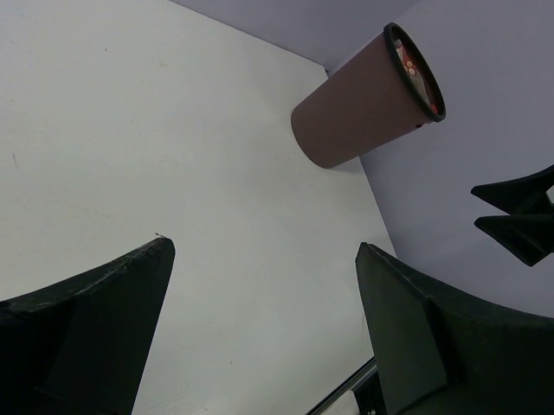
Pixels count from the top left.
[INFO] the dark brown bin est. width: 158 millimeters
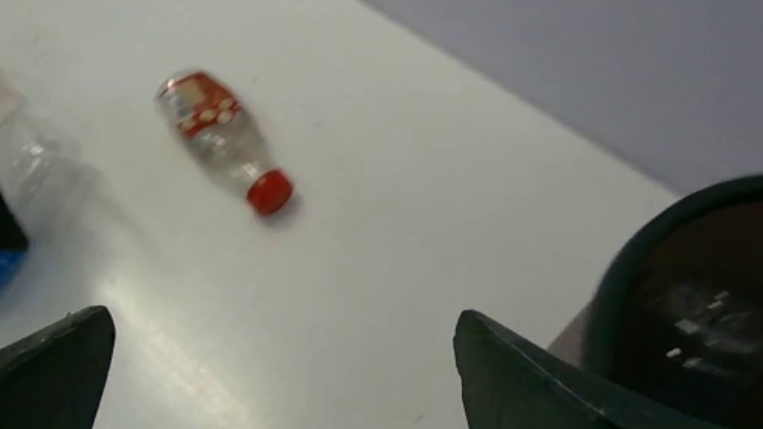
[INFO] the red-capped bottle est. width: 55 millimeters
